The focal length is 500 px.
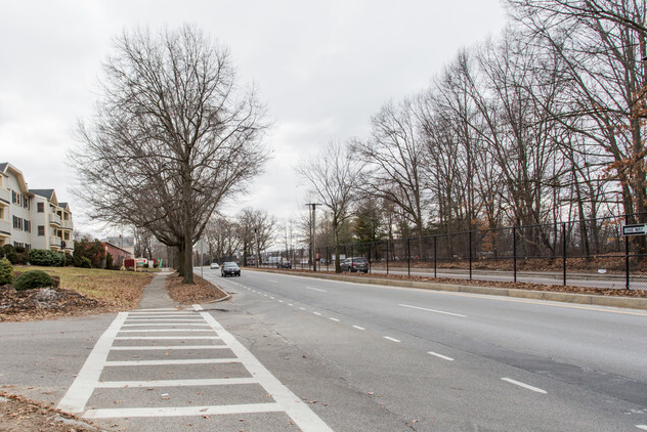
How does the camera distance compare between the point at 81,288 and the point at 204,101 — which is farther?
the point at 204,101

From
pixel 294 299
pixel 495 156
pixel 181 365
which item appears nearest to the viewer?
pixel 181 365

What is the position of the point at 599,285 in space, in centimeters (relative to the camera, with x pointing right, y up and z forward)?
(997, -252, 1917)

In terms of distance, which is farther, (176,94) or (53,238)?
(53,238)

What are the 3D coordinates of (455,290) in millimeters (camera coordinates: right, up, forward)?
(5263, -3004, 20751)

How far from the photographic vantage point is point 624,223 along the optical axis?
18574 millimetres

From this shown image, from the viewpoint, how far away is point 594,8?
63.4 feet

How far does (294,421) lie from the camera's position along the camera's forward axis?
472 centimetres

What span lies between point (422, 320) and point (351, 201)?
33.6m

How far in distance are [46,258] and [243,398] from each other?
44.4m

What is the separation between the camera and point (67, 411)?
4.83 meters

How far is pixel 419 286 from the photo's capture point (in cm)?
2352

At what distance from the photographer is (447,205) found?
1892 inches

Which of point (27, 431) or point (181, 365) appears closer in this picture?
point (27, 431)

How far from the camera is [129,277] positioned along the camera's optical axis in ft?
118

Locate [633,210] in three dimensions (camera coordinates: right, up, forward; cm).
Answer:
(1680, 31, 2891)

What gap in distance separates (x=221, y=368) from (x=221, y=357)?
76 centimetres

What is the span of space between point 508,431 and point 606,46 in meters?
23.2

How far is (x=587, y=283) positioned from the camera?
19919 mm

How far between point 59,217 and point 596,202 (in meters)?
67.0

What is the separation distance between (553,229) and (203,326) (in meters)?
16.9

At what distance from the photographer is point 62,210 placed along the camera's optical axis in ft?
238

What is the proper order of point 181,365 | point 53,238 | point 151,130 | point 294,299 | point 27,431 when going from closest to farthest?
point 27,431 < point 181,365 < point 294,299 < point 151,130 < point 53,238
